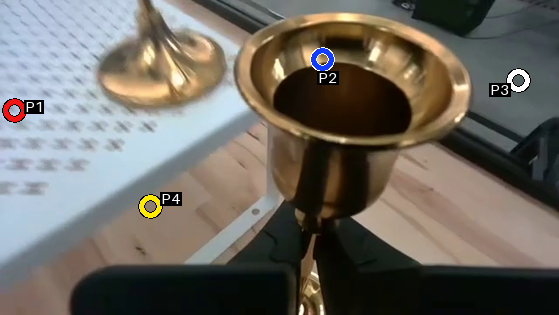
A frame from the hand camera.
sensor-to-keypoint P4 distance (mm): 254
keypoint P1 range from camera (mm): 133
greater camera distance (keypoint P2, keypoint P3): keypoint P3
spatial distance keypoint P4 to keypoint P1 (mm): 138
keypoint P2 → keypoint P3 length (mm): 2391
